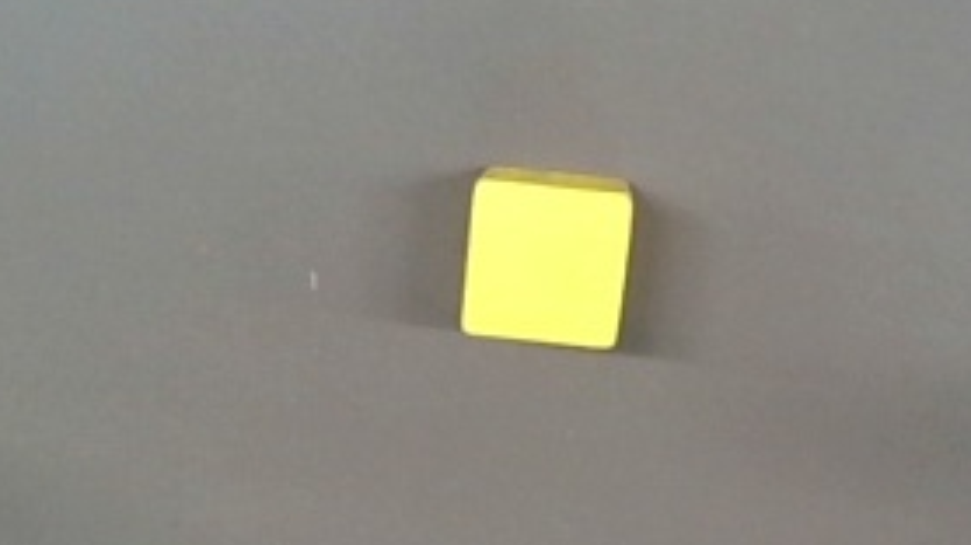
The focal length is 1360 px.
Q1. So how far away from us is the yellow block in this picture?
1) 0.199 meters
2) 0.911 meters
3) 0.426 meters
4) 1.949 meters
A1. 3

Q2. Quick check: width of the yellow block?
1) 0.089 meters
2) 0.049 meters
3) 0.159 meters
A2. 2

